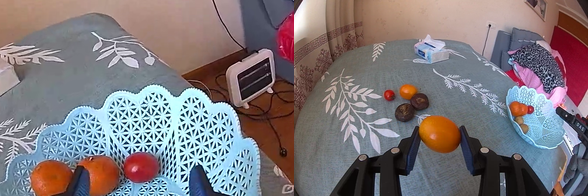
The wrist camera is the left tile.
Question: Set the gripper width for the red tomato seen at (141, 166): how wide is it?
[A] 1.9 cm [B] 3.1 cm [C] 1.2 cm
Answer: [B] 3.1 cm

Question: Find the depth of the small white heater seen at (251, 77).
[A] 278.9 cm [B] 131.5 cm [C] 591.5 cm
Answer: [B] 131.5 cm

